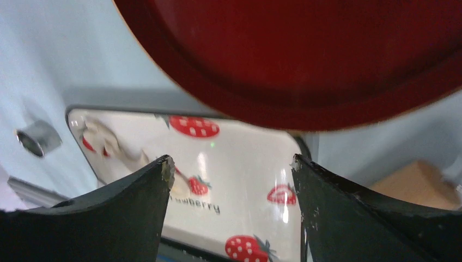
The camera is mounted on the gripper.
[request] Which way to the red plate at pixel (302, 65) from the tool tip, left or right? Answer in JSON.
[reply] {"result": "right"}
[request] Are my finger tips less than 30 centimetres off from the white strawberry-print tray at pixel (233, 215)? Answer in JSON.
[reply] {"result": true}
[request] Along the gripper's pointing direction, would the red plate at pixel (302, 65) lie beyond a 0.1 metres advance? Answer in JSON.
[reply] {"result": false}
